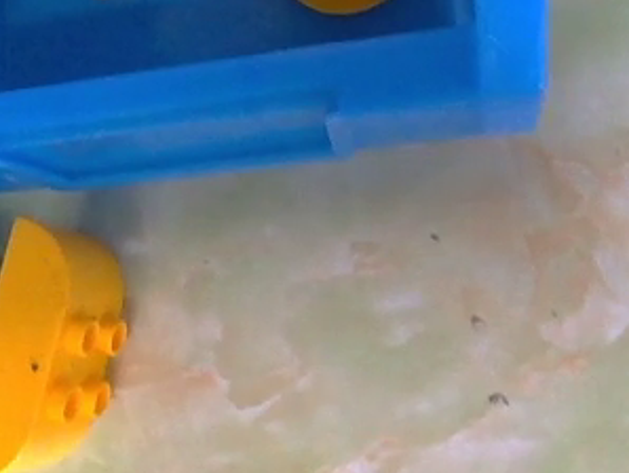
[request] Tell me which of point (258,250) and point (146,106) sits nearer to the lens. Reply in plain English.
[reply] Comparing how far point (258,250) and point (146,106) are from the camera, the nearer is point (146,106).
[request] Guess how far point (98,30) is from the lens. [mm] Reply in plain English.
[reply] Measured from the camera, point (98,30) is 226 mm away.
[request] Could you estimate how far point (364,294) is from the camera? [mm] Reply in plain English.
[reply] The camera sees point (364,294) at a depth of 207 mm.
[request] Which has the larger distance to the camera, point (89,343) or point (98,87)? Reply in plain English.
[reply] As for point (89,343) and point (98,87), the farther away is point (89,343).
